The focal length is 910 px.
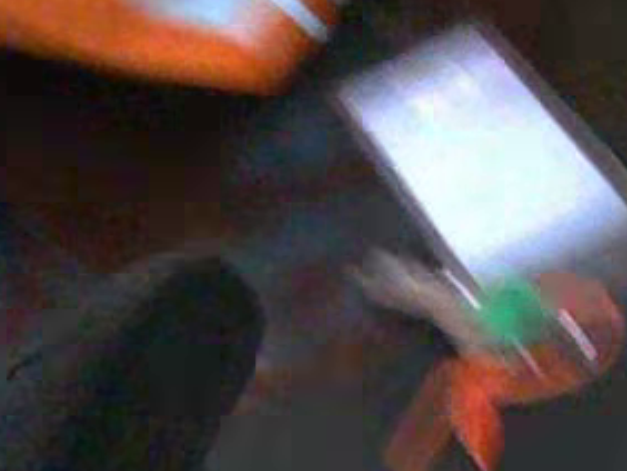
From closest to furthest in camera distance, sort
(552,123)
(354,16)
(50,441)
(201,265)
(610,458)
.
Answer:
(50,441) → (201,265) → (610,458) → (552,123) → (354,16)

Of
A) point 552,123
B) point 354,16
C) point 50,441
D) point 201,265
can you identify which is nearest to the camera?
point 50,441

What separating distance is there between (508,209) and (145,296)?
0.197 meters

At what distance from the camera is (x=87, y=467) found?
68 mm

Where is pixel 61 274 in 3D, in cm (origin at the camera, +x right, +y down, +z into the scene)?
(-7.9, 1.2, 30.0)

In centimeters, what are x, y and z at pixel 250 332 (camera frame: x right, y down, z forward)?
(-0.7, 1.1, 10.3)

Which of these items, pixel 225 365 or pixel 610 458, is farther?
pixel 610 458

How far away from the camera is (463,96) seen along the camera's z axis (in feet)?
0.962

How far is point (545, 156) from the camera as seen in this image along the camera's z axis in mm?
273

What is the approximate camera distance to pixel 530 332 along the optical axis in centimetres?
24.2

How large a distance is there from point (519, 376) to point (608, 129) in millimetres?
91

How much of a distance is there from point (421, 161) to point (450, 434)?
88 millimetres

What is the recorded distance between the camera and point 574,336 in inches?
9.54

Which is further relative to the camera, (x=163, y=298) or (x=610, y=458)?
(x=610, y=458)

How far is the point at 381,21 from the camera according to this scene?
32.2cm

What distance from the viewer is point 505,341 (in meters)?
0.241

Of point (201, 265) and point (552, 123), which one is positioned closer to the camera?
point (201, 265)

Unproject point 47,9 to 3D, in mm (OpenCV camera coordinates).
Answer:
(-76, -65, 275)

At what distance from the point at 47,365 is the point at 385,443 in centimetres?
18.1

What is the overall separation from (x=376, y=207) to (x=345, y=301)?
0.033 meters

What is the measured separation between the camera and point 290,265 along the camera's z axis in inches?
10.98

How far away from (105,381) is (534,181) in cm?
21.6

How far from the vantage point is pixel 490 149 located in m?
0.280
